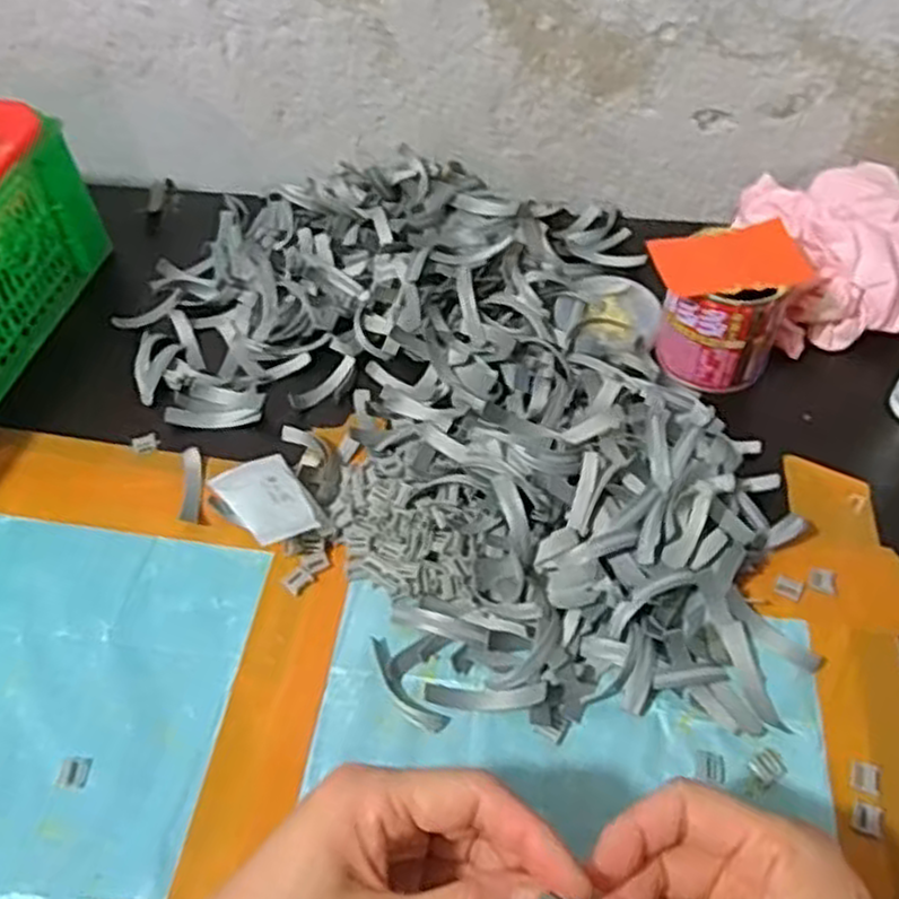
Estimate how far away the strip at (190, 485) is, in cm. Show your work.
Opposite edges: (193, 447), (190, 523)
Physical size ≈ 4.2 cm
Size in pixels = √((193 − 190)² + (523 − 447)²) = 76 px
Focal length ≈ 850 px
Depth = focal length × physical size ÷ size in pixels = 850 × 4.2 ÷ 76 = 47.0 cm
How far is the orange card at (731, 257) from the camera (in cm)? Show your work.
Opposite edges: (658, 275), (802, 250)
Physical size ≈ 8.0 cm
Size in pixels = √((802 − 658)² + (275 − 250)²) = 146 px
Depth = focal length × physical size ÷ size in pixels = 850 × 8.0 ÷ 146 = 46.6 cm
